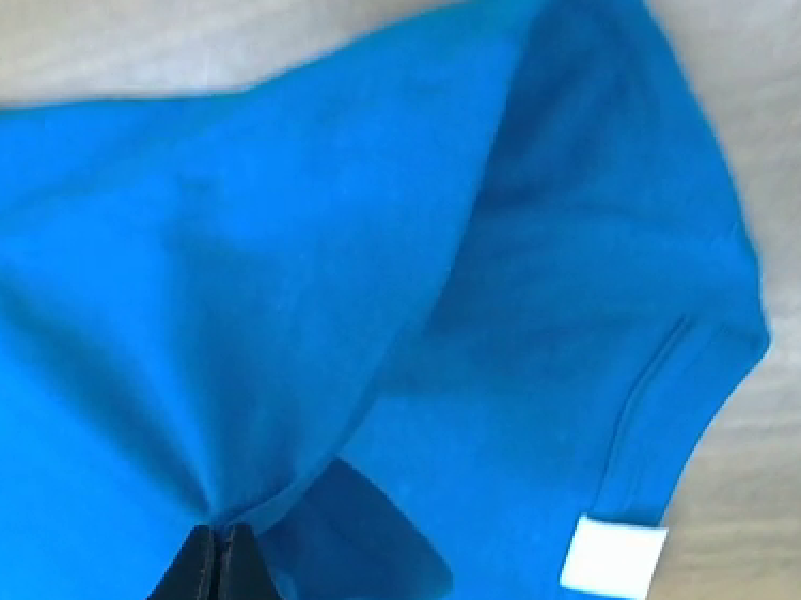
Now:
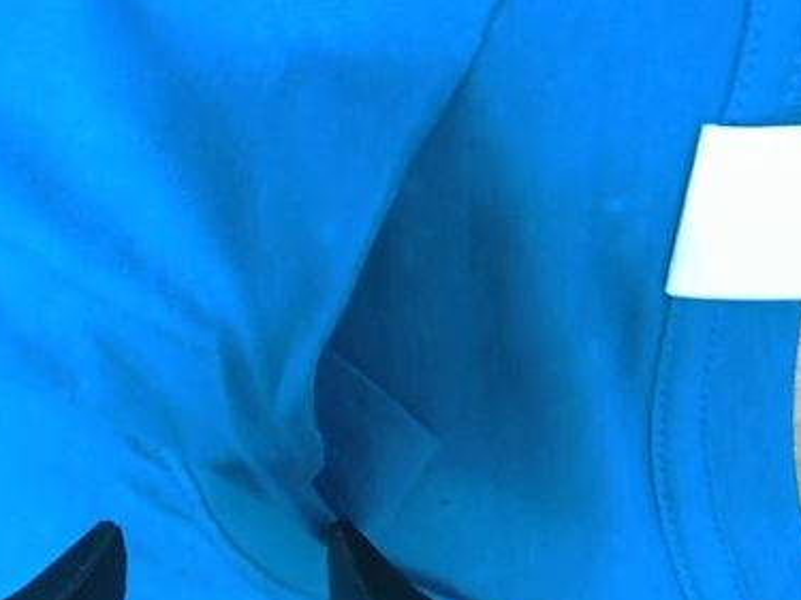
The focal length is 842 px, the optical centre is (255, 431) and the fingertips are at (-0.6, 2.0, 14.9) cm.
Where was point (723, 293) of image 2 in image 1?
[585, 593]
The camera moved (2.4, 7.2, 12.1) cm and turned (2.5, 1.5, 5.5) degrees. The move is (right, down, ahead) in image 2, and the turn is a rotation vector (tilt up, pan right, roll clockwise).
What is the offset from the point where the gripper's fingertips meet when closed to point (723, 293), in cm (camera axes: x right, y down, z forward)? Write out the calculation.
Same point in image 1: (585, 593)
Lens distortion: small
Corrected for the turn = (585, 593) rotated by (-2.5, -1.5, -5.5) degrees = (578, 598)
Shift in y = 598 - 293 = 305 px
Pixels from centre = 598 - 431 = 167 px
Depth = (focal length × move down - pixels from centre × move ahead) / shift = (842 × 7.2 - 167 × 12.1) / 305 = (6062.4 - 2020.7) / 305 = 4041.7 / 305 = 13.3 cm
Right of the camera = (x - centre x) × depth / focal length = (723 - 255) × 13.3 / 842 = 7.4 cm
Down from the camera = (y - centre y) × depth / focal length = (293 - 431) × 13.3 / 842 = -2.2 cm
From the fingertips = (right, down, depth) - fingertips = (7.4, -2.2, 13.3) - (-0.6, 2.0, 14.9) = (8.0, -4.2, -1.6) cm
Between the fingers? no
